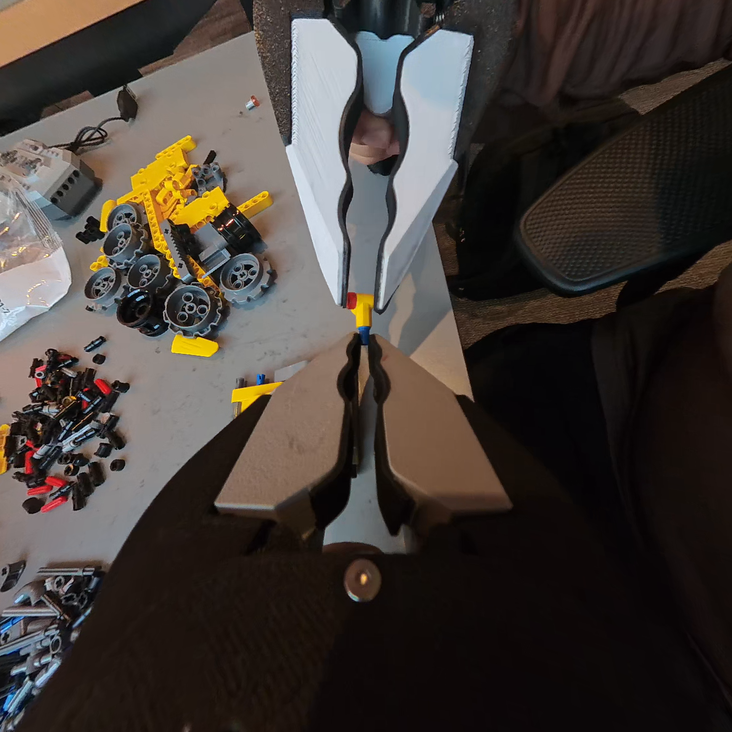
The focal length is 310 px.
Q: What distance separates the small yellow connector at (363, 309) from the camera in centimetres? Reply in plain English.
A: I'd say 13.8 centimeters.
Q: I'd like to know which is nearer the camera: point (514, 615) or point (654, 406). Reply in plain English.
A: Point (514, 615) is closer.
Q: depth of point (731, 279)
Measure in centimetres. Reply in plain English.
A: That's 16.4 centimeters.
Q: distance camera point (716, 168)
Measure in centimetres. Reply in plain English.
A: Its depth is about 16.4 centimeters.
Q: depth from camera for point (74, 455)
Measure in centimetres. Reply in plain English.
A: Approximately 20.7 centimeters.
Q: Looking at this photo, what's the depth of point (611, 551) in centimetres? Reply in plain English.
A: The depth is 20.4 centimeters.
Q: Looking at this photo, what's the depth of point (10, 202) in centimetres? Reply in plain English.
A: 27.8 centimeters.
